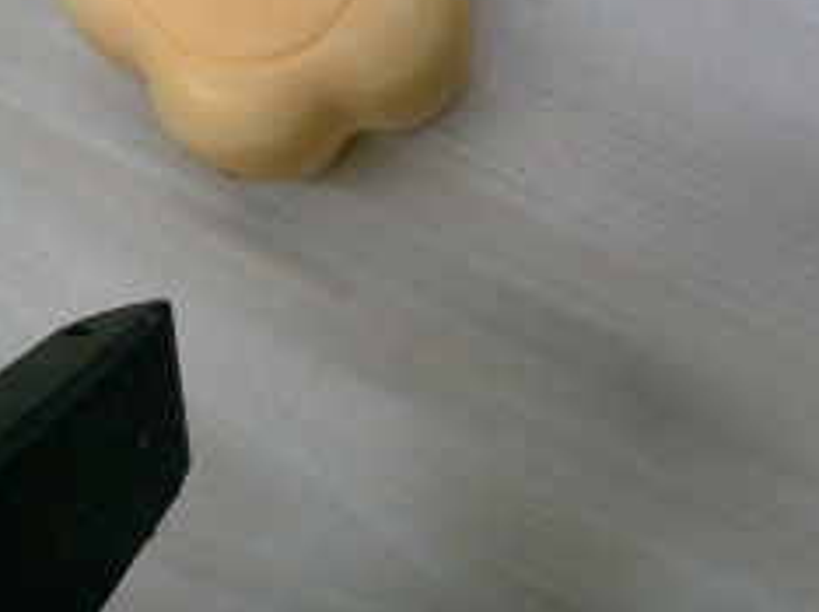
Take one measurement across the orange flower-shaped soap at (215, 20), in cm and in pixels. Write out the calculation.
True size ≈ 6.0 cm
Edges: (75, 20), (470, 20)
Size in pixels = 470 - 75 = 395 px
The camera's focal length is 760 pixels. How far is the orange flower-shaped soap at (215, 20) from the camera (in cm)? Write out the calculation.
Distance = focal length × true size / size in pixels = 760 × 6.0 / 395 = 11.5 cm
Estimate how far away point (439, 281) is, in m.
0.143
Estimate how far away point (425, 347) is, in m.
0.143
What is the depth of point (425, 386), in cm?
14.2
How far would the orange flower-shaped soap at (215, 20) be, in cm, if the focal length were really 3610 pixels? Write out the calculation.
Distance = focal length × true size / size in pixels = 3610 × 6.0 / 395 = 54.8 cm
